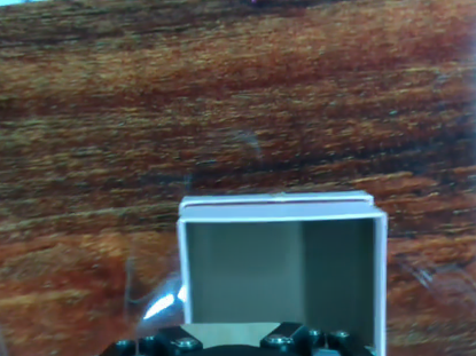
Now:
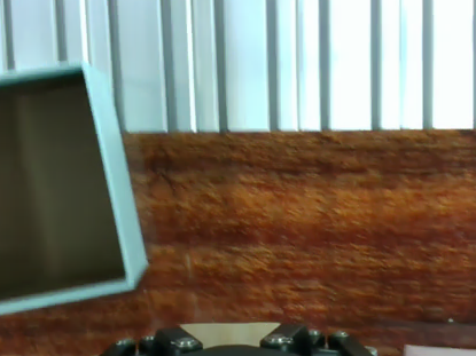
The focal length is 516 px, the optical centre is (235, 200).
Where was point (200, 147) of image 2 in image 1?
out of view
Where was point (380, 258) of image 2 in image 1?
[151, 118]
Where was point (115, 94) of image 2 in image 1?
out of view
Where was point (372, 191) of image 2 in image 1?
[132, 52]
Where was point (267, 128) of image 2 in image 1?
[20, 1]
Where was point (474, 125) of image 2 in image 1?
out of view
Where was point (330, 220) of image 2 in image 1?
[97, 85]
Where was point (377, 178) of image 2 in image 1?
[134, 38]
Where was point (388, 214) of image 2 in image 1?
[150, 74]
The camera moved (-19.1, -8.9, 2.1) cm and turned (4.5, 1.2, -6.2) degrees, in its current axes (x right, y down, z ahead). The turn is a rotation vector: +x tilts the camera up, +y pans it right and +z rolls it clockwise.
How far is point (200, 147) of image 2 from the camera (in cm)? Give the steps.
Match in image 1: out of view, so can't triangulate
Depth by eye ≈ 40.6 cm
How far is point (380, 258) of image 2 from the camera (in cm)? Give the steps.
Match in image 1: (151, 118)
Lens distortion: small
Without the rotation = (151, 118) rotated by (-4.5, -1.2, 6.2) degrees = (148, 150)
Parallax in x = 148 − 380 = -232 px
Pixels from centre = 148 − 235 = -87 px
Depth = (focal length × move right − pixels from centre × move ahead) / parallax = (516 × (-19.1) − (-87) × 2.1) / (-232) = (-9855.6 − (-182.7)) / (-232) = -9672.9 / (-232) = 41.7 cm
